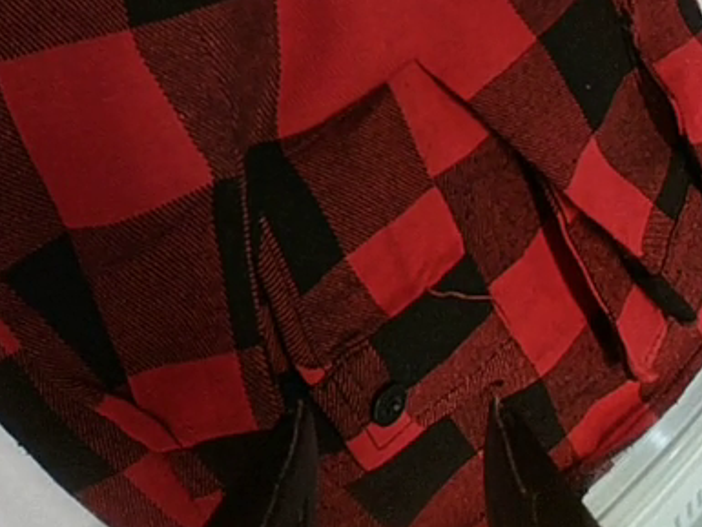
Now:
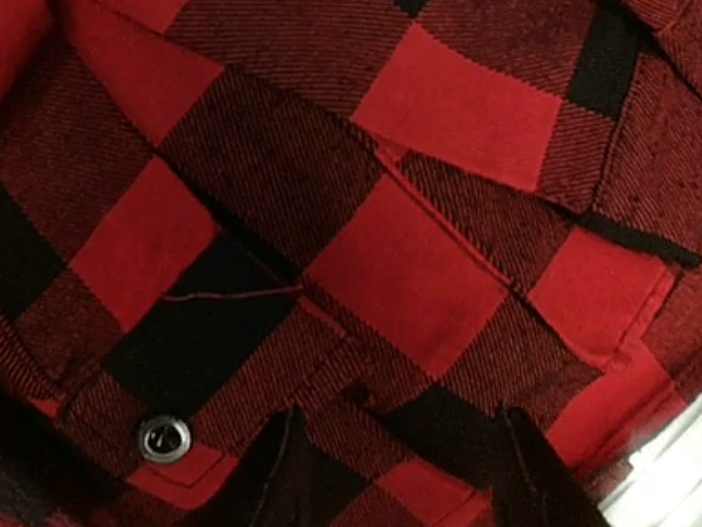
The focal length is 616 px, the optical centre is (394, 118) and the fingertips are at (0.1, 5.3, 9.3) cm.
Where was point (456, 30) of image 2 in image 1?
[608, 146]
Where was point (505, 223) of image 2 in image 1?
[608, 274]
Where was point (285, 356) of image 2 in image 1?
[479, 345]
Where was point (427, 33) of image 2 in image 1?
[596, 145]
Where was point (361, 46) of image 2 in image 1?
[570, 145]
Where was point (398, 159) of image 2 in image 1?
[569, 221]
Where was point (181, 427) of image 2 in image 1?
[400, 397]
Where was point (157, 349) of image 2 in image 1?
[408, 332]
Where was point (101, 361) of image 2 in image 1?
[369, 338]
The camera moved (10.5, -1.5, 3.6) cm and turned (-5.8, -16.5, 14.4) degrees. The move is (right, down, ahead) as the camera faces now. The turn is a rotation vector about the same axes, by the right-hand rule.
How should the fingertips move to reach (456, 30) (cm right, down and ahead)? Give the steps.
In image 1: (608, 146)
Lens distortion: small
Without the rotation = (608, 146) rotated by (5.8, 16.5, -14.4) degrees = (828, -5)
Disparity in x = 828 - 456 = 372 px
Pixels from centre = 828 - 394 = 434 px
Depth = (focal length * move right - pixels from centre * move ahead) / disparity = (616 * 10.5 - 434 * 3.6) / 372 = (6468 - 1562.4) / 372 = 4905.6 / 372 = 13.2 cm
Right of the camera = (x - centre x) * depth / focal length = (456 - 394) * 13.2 / 616 = 1.3 cm
Down from the camera = (y - centre y) * depth / focal length = (30 - 118) * 13.2 / 616 = -1.9 cm
From the fingertips = (right, down, depth) - fingertips = (1.3, -1.9, 13.2) - (0.1, 5.3, 9.3) = (1.2, -7.2, 3.9) cm
Between the fingers? no
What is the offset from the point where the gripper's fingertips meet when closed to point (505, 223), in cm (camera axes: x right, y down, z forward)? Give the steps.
In image 1: (608, 274)
Lens distortion: large, but it mostly cancels out here
Without the rotation = (608, 274) rotated by (5.8, 16.5, -14.4) degrees = (859, 139)
Disparity in x = 859 - 505 = 354 px
Pixels from centre = 859 - 394 = 465 px
Depth = (focal length * move right - pixels from centre * move ahead) / disparity = (616 * 10.5 - 465 * 3.6) / 354 = (6468 - 1674) / 354 = 4794 / 354 = 13.5 cm
Right of the camera = (x - centre x) * depth / focal length = (505 - 394) * 13.5 / 616 = 2.4 cm
Down from the camera = (y - centre y) * depth / focal length = (223 - 118) * 13.5 / 616 = 2.3 cm
From the fingertips = (right, down, depth) - fingertips = (2.4, 2.3, 13.5) - (0.1, 5.3, 9.3) = (2.3, -3.0, 4.2) cm
Between the fingers? no
